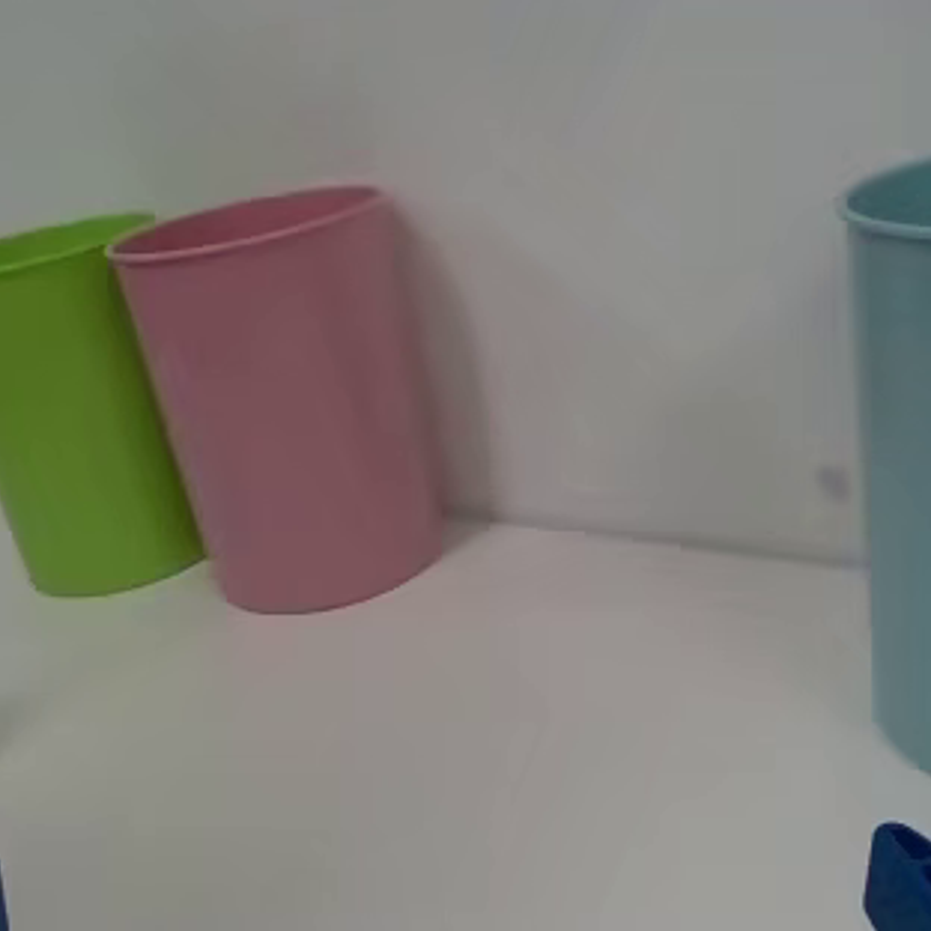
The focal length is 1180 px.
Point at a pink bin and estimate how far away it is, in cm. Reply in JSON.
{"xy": [284, 374], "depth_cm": 59.5}
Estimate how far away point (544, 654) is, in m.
0.58
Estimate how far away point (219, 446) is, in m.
0.62
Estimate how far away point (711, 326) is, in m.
0.58
